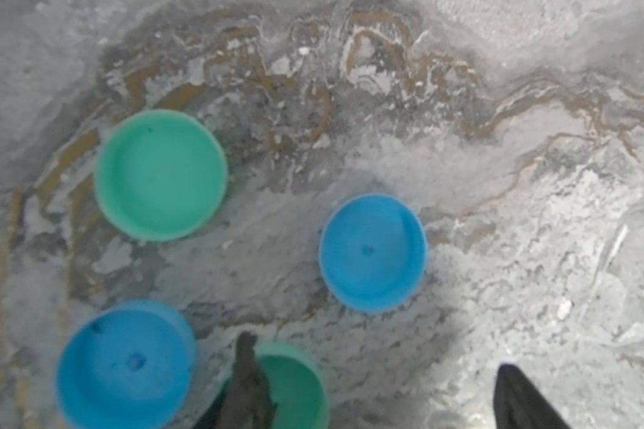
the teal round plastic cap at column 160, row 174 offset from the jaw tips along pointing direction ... 2.0cm
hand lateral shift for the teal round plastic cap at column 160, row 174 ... left: 5.0cm
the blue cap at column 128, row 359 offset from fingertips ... left: 5.5cm, up: 1.1cm, back: 0.1cm
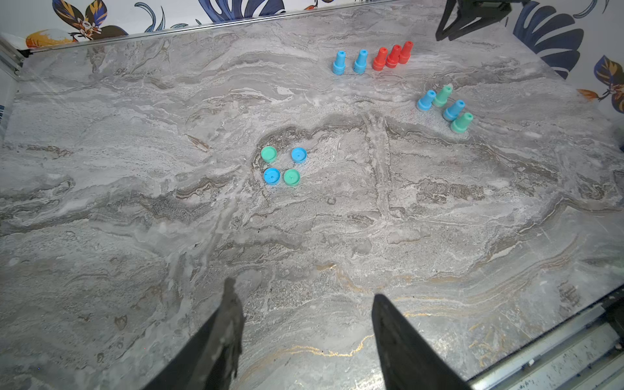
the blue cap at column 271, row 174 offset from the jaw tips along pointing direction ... 25.7cm
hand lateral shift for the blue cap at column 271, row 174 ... left: 5.7cm
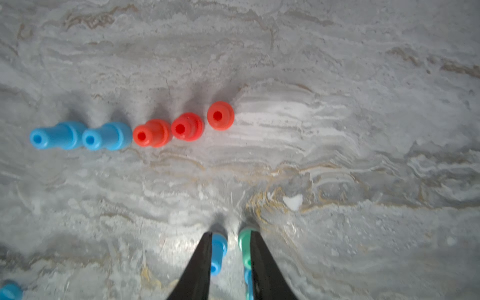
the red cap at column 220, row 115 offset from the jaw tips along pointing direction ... 7.4cm
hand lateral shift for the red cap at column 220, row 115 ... left: 1.1cm
